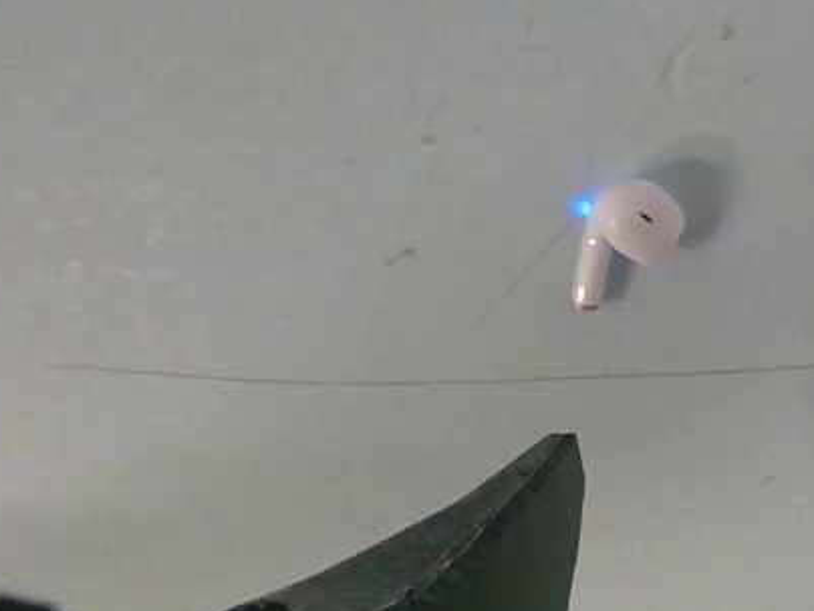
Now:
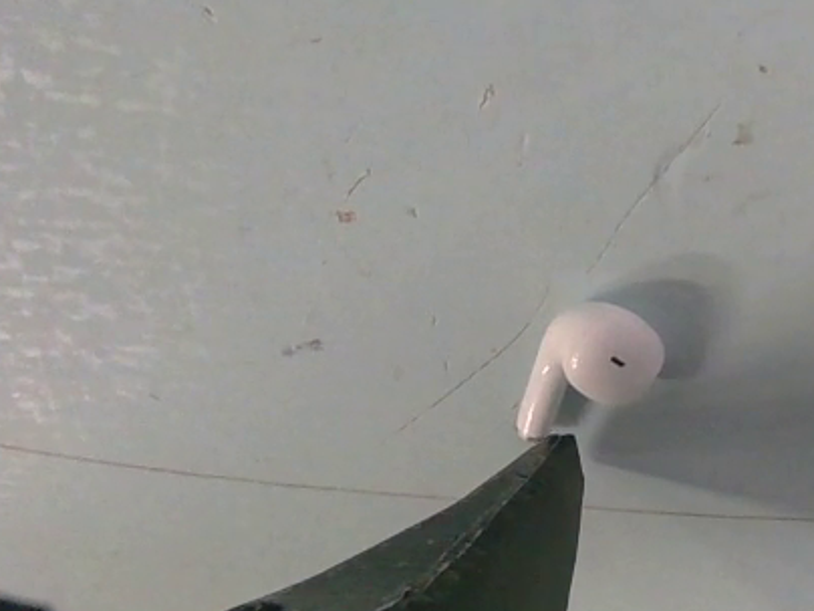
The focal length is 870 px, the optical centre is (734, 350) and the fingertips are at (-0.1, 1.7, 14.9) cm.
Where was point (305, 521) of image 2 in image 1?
[409, 415]
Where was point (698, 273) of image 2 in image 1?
[706, 148]
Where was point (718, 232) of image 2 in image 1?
[717, 113]
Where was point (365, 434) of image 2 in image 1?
[453, 327]
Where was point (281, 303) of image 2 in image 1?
[381, 220]
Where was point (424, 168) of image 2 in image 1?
[485, 91]
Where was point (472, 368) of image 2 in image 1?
[534, 256]
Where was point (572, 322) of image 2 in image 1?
[608, 196]
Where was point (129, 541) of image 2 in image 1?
[269, 449]
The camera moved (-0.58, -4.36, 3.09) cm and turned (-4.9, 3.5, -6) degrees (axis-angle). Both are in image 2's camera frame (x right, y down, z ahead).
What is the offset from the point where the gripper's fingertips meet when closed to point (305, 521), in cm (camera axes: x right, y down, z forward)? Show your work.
Match in image 1: (409, 415)
Lens distortion: small
Without the rotation = (409, 415) rotated by (4.9, -3.5, 6) degrees = (346, 303)
Shift in y = 303 − 521 = -218 px
Pixels from centre = 303 − 350 = -47 px
Depth = (focal length × move down − pixels from centre × move ahead) / shift = (870 × (-4.36) − (-47) × 3.09) / (-218) = (-3793.2 − (-145.23)) / (-218) = -3647.97 / (-218) = 16.7 cm
Right of the camera = (x − centre x) × depth / focal length = (305 − 734) × 16.7 / 870 = -8.2 cm
Down from the camera = (y − centre y) × depth / focal length = (521 − 350) × 16.7 / 870 = 3.3 cm
Offset = (right, down, depth) − fingertips = (-8.2, 3.3, 16.7) − (-0.1, 1.7, 14.9) = (-8.1, 1.6, 1.8) cm
Would the fingertips close on that exact spot? no
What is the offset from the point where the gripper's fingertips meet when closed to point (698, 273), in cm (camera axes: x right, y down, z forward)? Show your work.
Match in image 1: (706, 148)
Lens distortion: small
Without the rotation = (706, 148) rotated by (4.9, -3.5, 6) degrees = (677, 62)
Shift in y = 62 − 273 = -211 px
Pixels from centre = 62 − 350 = -288 px
Depth = (focal length × move down − pixels from centre × move ahead) / shift = (870 × (-4.36) − (-288) × 3.09) / (-211) = (-3793.2 − (-889.92)) / (-211) = -2903.28 / (-211) = 13.8 cm
Right of the camera = (x − centre x) × depth / focal length = (698 − 734) × 13.8 / 870 = -0.6 cm
Down from the camera = (y − centre y) × depth / focal length = (273 − 350) × 13.8 / 870 = -1.2 cm
Offset = (right, down, depth) − fingertips = (-0.6, -1.2, 13.8) − (-0.1, 1.7, 14.9) = (-0.5, -2.9, -1.1) cm
Would the fingertips close on that exact spot? no
